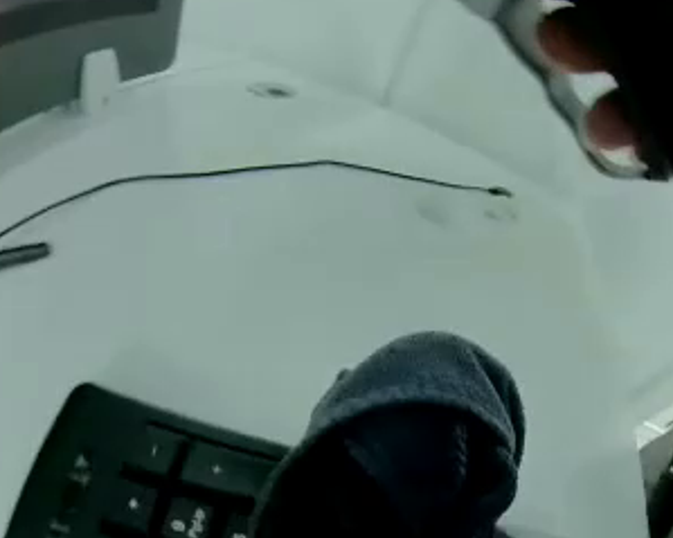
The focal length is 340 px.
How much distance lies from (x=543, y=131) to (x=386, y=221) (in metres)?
0.376

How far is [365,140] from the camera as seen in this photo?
421mm

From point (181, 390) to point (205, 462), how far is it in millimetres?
45

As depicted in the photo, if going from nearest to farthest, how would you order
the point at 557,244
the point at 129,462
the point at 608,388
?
the point at 129,462, the point at 608,388, the point at 557,244

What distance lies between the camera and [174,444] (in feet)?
0.364

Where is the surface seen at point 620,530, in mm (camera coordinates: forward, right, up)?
(105, 150, -139)

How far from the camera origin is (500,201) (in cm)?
39.9

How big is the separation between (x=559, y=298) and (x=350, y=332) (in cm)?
20.9

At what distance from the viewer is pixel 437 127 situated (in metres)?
0.540

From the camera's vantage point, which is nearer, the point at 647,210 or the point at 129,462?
the point at 129,462

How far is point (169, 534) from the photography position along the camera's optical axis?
0.087m

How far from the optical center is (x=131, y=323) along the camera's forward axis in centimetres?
16.7

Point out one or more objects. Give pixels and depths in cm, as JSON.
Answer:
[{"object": "bunched dark cloth", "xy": [415, 428], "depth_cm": 7.5}]

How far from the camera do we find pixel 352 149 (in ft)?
1.270

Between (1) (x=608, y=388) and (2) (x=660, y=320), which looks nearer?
(1) (x=608, y=388)

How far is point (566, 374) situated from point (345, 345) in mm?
158

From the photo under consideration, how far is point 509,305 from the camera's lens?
0.239 meters

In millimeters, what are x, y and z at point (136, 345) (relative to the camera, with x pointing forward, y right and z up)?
(158, -97, -31)
